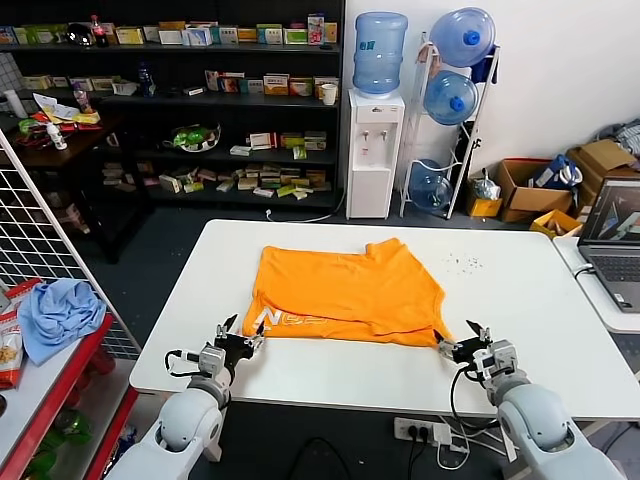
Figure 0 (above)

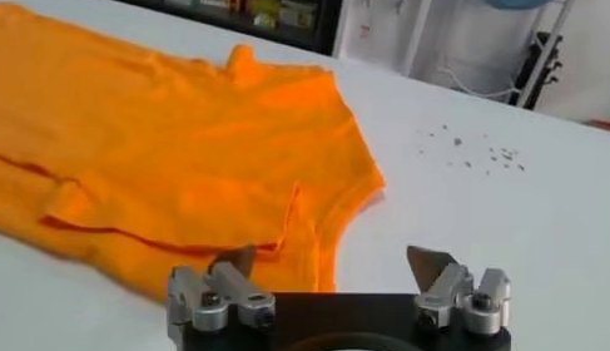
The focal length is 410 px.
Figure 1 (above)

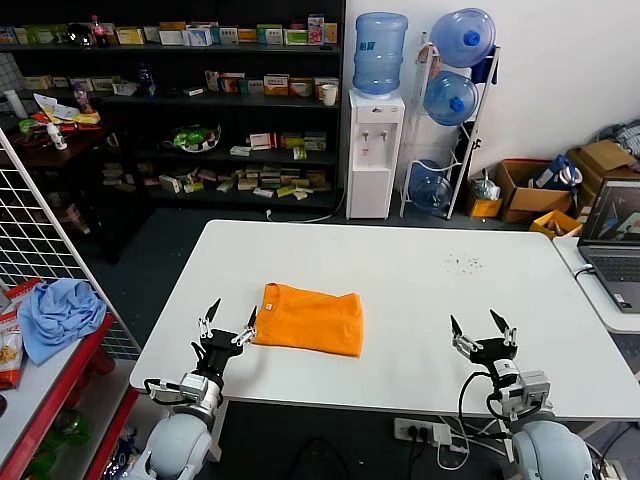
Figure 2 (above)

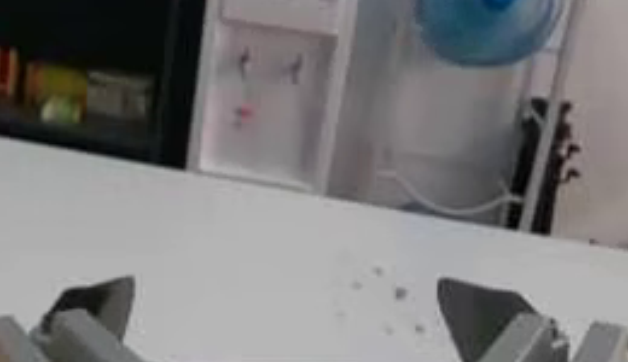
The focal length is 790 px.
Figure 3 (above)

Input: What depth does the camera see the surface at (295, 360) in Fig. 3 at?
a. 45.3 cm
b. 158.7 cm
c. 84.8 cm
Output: a. 45.3 cm
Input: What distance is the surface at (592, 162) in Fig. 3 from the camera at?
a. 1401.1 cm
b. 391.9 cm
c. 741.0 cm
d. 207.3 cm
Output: d. 207.3 cm
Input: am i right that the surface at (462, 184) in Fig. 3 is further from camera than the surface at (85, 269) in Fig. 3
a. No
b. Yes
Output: b. Yes
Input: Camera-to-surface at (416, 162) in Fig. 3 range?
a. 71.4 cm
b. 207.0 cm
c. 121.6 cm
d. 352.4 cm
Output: b. 207.0 cm
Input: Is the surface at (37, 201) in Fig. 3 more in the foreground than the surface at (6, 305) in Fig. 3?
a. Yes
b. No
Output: b. No
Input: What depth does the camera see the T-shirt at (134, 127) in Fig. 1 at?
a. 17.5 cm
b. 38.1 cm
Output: b. 38.1 cm
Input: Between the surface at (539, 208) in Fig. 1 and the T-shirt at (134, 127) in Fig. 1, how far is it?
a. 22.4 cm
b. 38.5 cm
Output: b. 38.5 cm
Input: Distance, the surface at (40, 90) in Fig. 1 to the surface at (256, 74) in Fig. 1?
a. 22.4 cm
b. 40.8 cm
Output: a. 22.4 cm
